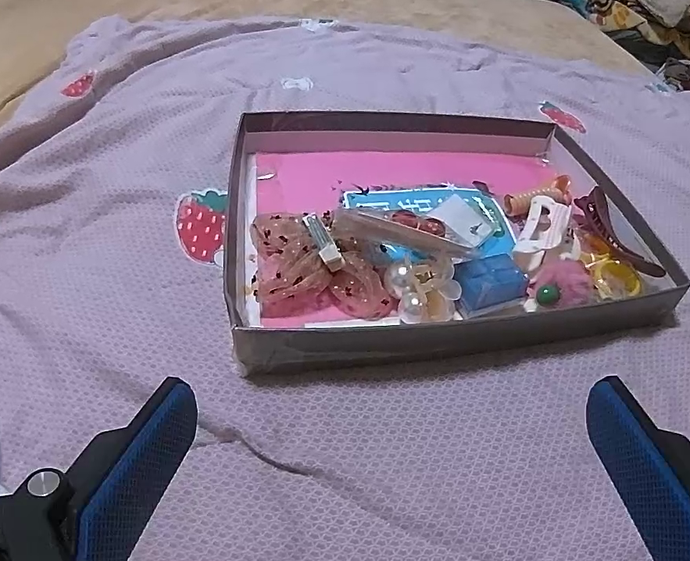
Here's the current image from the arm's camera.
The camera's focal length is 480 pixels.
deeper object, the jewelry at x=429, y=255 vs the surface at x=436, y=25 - the surface at x=436, y=25
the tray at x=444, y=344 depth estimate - 25.3cm
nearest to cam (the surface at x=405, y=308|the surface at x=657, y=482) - the surface at x=657, y=482
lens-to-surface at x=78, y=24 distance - 69.3cm
